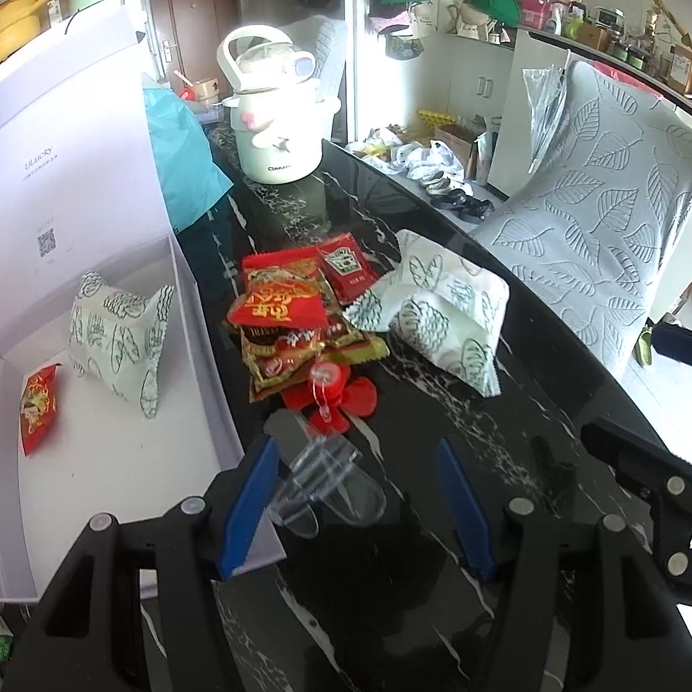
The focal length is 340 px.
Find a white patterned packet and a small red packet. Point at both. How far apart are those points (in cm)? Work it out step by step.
White patterned packet: at (443, 303), depth ≈ 18.3 cm
Small red packet: at (346, 269), depth ≈ 25.3 cm
Offset across the image ≈ 6.7 cm
Depth offset = 25.3 - 18.3 = 7.0 cm
Total distance = √(offset across the image² + depth offset²) = √(6.7² + 7.0²) = 9.7 cm
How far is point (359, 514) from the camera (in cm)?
16.6
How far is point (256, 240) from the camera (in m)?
0.290
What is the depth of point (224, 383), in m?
0.210
